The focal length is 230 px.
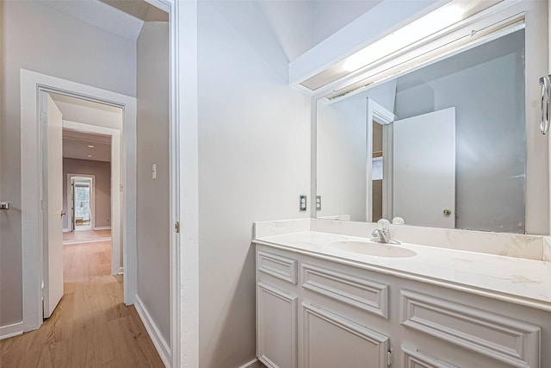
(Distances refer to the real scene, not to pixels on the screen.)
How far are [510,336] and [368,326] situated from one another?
1.40 ft

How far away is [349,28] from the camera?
136 cm

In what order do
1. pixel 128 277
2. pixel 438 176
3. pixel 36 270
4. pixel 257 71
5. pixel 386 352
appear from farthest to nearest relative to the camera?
pixel 128 277, pixel 36 270, pixel 257 71, pixel 438 176, pixel 386 352

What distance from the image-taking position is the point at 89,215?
881 centimetres

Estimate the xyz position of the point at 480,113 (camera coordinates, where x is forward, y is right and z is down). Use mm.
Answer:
(1146, 1002, -344)

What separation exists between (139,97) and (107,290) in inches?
84.8

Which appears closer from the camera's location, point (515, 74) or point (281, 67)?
point (515, 74)

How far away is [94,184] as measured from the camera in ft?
26.2

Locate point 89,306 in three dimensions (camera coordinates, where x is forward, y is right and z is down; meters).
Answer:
(2.27, -1.80, 1.18)

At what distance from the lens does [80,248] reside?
4828mm

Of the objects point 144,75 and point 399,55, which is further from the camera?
point 144,75

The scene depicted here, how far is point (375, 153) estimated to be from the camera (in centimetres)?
161

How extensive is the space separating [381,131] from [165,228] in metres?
1.57

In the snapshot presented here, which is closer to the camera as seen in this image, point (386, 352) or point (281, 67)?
point (386, 352)

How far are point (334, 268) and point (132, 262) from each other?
7.17 feet

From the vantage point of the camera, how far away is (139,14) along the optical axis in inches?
82.9

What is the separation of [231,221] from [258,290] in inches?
18.1

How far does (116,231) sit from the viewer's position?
329 centimetres

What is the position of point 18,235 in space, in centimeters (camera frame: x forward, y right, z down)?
(183, -201, 40)

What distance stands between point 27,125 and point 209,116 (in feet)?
5.60

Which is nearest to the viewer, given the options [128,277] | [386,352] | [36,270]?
[386,352]

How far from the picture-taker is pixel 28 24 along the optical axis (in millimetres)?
1904

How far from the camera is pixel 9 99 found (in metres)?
1.81
